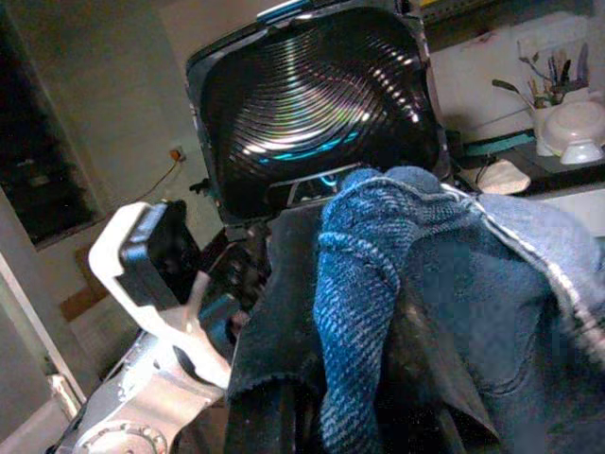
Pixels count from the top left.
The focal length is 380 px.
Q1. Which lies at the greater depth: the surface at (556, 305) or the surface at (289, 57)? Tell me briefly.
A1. The surface at (289, 57) is deeper.

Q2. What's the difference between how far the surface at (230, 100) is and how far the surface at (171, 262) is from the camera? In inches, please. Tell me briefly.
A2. The gap is 23.9 inches.

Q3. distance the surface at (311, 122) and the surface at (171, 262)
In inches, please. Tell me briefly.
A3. I'd say 23.6 inches.

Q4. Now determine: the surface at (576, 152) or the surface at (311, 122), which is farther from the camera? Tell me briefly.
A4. That would be the surface at (576, 152).

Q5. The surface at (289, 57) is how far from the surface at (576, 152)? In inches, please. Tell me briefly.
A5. Best guess: 35.3 inches.

